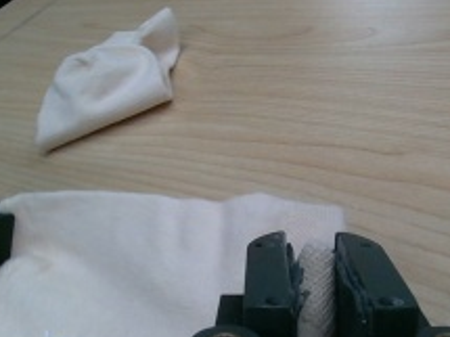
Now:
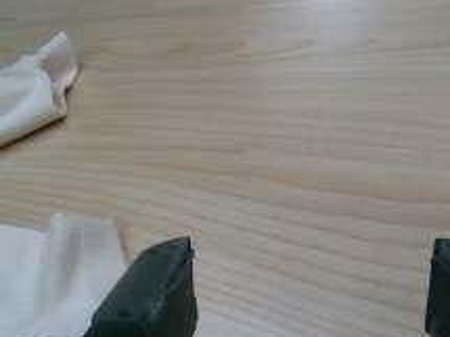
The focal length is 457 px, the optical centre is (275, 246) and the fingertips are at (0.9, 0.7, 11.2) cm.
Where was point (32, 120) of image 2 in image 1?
[138, 102]
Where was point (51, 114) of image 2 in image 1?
[160, 96]
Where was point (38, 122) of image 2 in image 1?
[144, 104]
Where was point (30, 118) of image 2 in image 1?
[136, 99]
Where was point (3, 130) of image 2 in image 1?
[106, 111]
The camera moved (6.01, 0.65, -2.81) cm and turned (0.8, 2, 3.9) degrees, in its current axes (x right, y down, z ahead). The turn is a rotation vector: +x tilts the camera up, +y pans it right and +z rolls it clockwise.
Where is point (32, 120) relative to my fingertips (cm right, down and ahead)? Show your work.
Same point in image 1: (138, 102)
Lens distortion: small
With the camera's turn undone = (138, 102) rotated by (-0.8, -2, -3.9) degrees = (112, 118)
Parallax in x = 112 - 32 = 80 px
Pixels from centre = 112 - 275 = -163 px
Depth = (focal length · move right - pixels from centre · move ahead) / parallax = (457 · 6.01 - (-163) · (-2.81)) / 80 = (2746.57 - 458.03) / 80 = 2288.54 / 80 = 28.6 cm
Right of the camera ≈ -15.4 cm
Down from the camera ≈ -8.0 cm
From the fingertips = (right, down, depth) - fingertips = (-15.4, -8.0, 28.6) - (0.9, 0.7, 11.2) = (-16.3, -8.7, 17.4) cm
Between the fingers? no
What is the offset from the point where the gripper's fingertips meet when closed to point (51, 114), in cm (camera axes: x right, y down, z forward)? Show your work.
Same point in image 1: (160, 96)
Lens distortion: small
With the camera's turn undone = (160, 96) rotated by (-0.8, -2, -3.9) degrees = (134, 110)
Parallax in x = 134 - 51 = 83 px
Pixels from centre = 134 - 275 = -141 px
Depth = (focal length · move right - pixels from centre · move ahead) / parallax = (457 · 6.01 - (-141) · (-2.81)) / 83 = (2746.57 - 396.21) / 83 = 2350.36 / 83 = 28.3 cm
Right of the camera ≈ -14.0 cm
Down from the camera ≈ -8.3 cm
From the fingertips = (right, down, depth) - fingertips = (-14.0, -8.3, 28.3) - (0.9, 0.7, 11.2) = (-14.9, -9.0, 17.1) cm
Between the fingers? no
